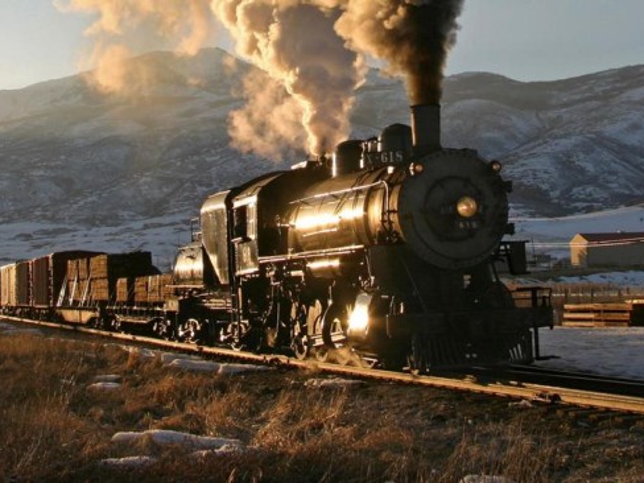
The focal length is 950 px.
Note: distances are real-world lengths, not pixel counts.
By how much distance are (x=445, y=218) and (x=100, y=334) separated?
66.8ft

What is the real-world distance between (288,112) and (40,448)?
76.9 feet

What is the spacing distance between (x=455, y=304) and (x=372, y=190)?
2368mm

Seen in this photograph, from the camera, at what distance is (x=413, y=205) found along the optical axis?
15.3m

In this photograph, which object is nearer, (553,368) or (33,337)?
(553,368)

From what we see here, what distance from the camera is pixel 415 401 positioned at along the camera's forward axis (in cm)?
1325

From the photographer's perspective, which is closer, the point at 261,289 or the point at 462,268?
the point at 462,268

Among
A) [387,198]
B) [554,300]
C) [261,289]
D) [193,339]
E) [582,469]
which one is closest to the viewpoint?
[582,469]

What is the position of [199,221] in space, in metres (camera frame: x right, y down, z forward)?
(-3.00, -0.50, 23.36)

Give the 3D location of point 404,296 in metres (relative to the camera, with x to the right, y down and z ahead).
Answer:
(1.32, 0.88, 15.34)

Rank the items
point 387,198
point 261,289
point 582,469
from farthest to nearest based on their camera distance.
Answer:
point 261,289 → point 387,198 → point 582,469

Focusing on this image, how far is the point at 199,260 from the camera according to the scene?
23.0 meters

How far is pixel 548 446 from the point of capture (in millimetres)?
9526

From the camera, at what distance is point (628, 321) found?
30.1 m

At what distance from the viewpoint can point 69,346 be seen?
23919mm

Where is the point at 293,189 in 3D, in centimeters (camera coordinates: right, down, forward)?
(-59, -108, 1979)

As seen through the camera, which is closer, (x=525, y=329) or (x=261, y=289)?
(x=525, y=329)

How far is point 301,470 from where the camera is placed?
8506 mm

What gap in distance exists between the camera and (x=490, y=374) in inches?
638

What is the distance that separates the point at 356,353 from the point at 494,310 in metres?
2.36

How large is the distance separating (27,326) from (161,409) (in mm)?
32086

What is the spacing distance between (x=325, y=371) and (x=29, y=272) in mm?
33402

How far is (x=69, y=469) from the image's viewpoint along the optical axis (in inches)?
324
